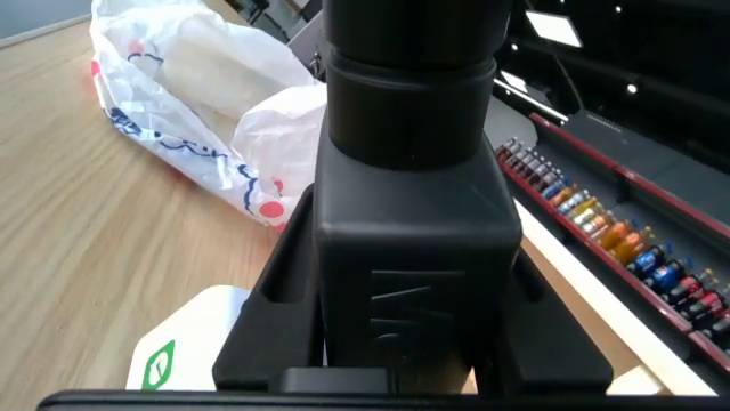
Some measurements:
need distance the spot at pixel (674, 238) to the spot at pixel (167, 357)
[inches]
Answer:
85.1
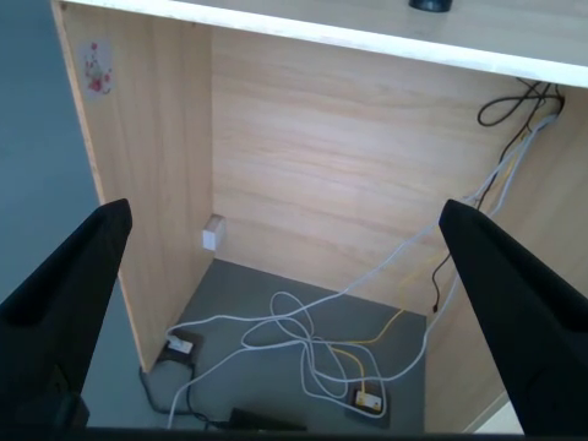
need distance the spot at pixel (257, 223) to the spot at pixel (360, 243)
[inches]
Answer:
12.4
